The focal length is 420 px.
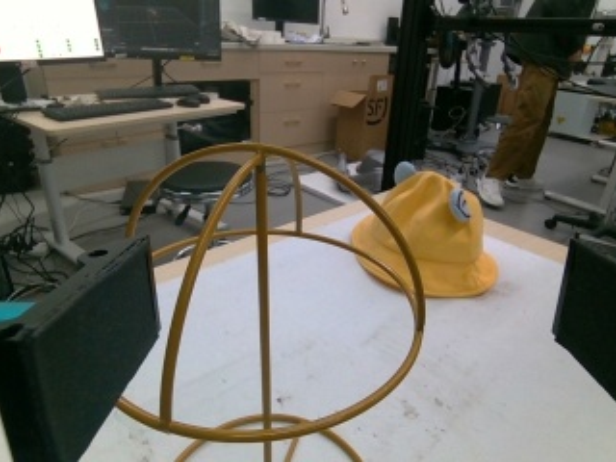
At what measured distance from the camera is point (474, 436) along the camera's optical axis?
35.2 cm

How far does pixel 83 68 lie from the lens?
2219mm

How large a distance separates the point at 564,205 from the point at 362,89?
1770mm

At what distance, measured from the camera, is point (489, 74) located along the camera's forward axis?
3.740 m

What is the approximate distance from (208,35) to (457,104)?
8.246ft

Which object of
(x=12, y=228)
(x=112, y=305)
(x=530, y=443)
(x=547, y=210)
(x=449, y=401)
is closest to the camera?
(x=112, y=305)

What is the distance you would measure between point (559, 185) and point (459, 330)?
10.372 feet

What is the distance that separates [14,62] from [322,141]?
229.2cm

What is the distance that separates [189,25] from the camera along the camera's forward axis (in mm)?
1803

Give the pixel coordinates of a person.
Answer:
[534,79]

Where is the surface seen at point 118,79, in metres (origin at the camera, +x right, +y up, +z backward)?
(-1.057, 0.843, -2.334)

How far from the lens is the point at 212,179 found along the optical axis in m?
1.357

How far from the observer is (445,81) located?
148.69 inches

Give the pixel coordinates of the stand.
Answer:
(266, 289)

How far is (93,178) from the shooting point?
6.136 feet

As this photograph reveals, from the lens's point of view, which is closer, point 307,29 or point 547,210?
point 547,210

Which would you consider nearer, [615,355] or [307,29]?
[615,355]

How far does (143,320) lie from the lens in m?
0.085

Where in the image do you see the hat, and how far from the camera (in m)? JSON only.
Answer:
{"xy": [430, 235], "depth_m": 0.535}

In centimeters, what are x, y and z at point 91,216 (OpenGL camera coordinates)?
(-115.3, 7.7, -223.4)
